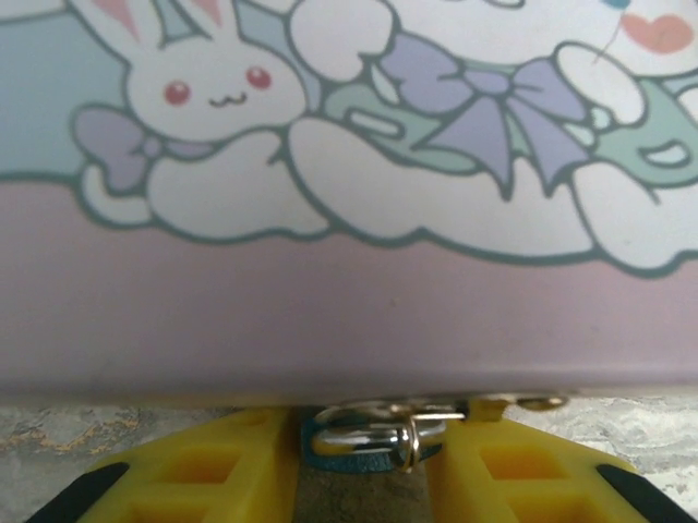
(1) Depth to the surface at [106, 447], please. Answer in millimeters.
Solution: The depth is 87 mm.
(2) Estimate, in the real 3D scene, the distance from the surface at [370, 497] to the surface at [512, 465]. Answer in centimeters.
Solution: Approximately 3.6 cm.
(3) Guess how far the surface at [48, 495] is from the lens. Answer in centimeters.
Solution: Roughly 8.3 cm.
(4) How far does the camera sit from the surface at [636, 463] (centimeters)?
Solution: The camera is 10.7 cm from the surface at [636, 463].
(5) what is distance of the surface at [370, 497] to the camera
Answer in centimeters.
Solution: Close to 9.3 cm.
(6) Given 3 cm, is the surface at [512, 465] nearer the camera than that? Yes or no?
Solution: No
